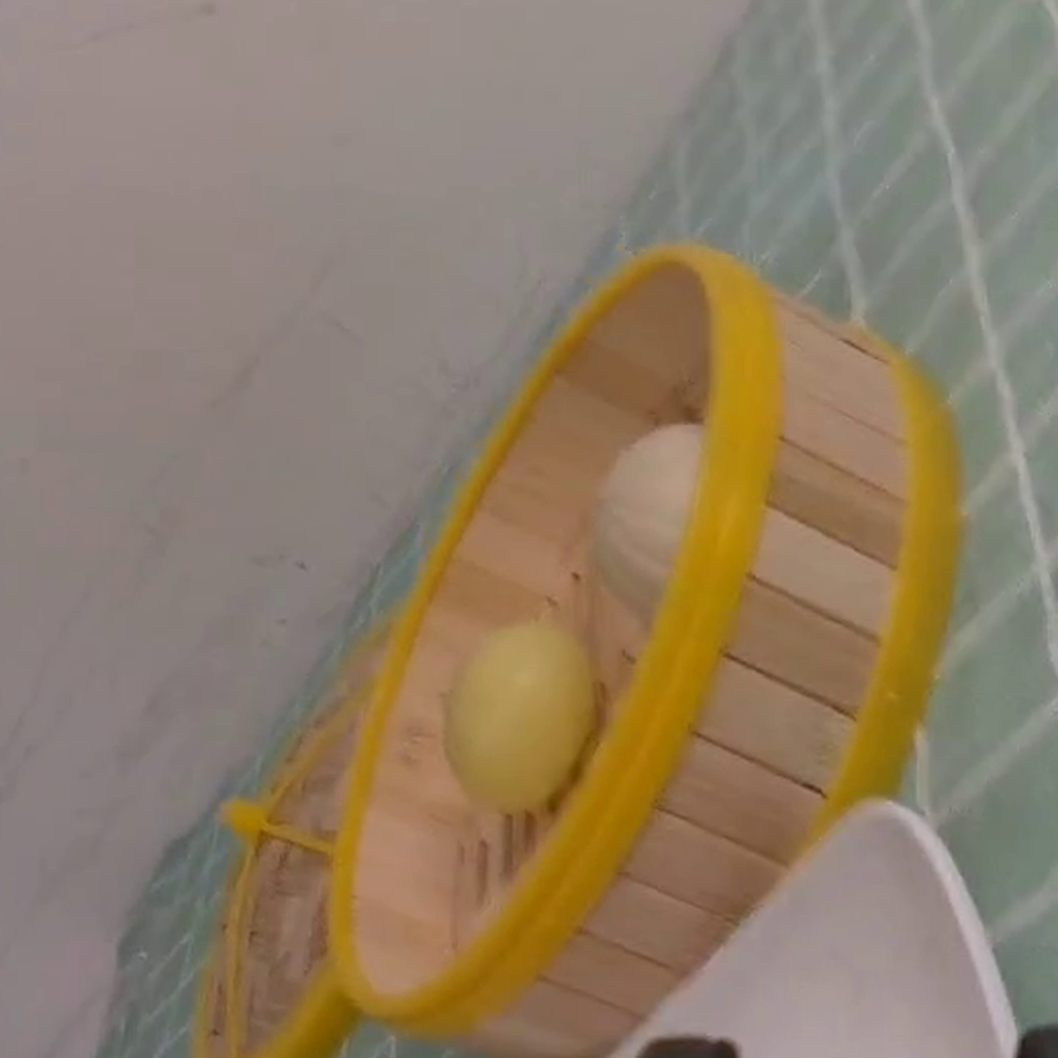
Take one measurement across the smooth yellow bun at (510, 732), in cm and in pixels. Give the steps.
Actual size ≈ 5.6 cm
Endpoints: (477, 800), (563, 629)
Size in pixels = √((563 − 477)² + (800 − 629)²) = 191 px
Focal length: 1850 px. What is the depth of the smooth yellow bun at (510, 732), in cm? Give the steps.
Distance from the camera = focal length × actual size / size in pixels = 1850 × 5.6 / 191 = 54.2 cm
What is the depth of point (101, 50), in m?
0.790
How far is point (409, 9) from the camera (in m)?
0.782
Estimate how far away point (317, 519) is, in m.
0.992
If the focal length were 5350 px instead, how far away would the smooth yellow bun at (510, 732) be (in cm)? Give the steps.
Distance from the camera = focal length × actual size / size in pixels = 5350 × 5.6 / 191 = 156.9 cm
